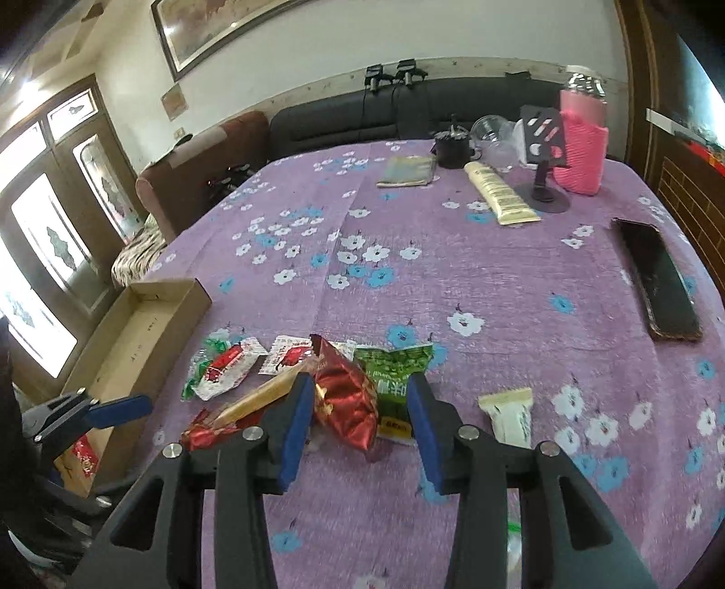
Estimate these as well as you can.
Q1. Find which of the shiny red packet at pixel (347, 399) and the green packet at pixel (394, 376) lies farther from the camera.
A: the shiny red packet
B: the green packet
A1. B

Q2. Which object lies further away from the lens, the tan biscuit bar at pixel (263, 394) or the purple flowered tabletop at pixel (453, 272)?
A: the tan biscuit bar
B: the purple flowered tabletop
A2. B

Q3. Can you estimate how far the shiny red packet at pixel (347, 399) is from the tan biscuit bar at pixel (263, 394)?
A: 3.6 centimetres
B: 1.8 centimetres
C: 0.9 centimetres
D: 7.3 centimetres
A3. D

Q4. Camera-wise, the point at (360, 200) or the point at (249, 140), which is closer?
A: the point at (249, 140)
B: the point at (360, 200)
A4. B

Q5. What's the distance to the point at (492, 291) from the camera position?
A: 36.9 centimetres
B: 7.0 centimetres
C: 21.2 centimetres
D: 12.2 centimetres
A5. C

